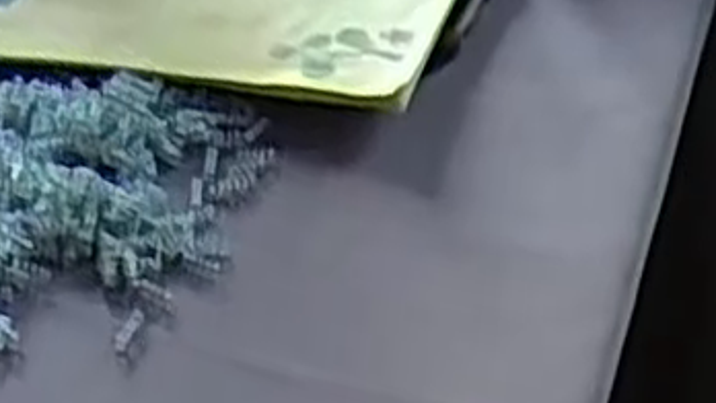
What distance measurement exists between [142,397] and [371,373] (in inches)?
2.60

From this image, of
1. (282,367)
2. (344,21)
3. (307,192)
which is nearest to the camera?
(282,367)

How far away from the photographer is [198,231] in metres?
0.472

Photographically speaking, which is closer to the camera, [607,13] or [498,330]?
[498,330]

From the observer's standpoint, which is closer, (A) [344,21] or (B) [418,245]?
(B) [418,245]

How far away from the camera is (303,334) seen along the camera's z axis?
0.438 meters

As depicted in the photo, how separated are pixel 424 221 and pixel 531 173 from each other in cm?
4.2

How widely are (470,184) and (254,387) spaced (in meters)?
0.112

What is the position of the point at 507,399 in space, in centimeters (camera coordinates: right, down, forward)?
(4.2, 5.6, 41.7)

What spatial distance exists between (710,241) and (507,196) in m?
0.155

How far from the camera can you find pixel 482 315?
0.447m

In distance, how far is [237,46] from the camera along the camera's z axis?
0.531 m

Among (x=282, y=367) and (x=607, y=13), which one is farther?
(x=607, y=13)

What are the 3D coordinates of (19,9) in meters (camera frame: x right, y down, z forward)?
(-0.132, -0.075, 0.566)

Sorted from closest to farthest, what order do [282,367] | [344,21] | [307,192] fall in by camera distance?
[282,367] < [307,192] < [344,21]

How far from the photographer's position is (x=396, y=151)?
0.497m

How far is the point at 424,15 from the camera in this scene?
546 mm

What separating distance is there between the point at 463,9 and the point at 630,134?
0.308ft

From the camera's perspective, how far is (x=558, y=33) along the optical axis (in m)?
0.561

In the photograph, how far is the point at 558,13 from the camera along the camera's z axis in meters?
0.573

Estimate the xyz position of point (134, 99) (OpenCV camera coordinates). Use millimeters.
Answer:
(-79, -36, 514)

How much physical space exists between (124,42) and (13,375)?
0.162 metres

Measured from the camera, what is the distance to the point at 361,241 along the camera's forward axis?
474 millimetres
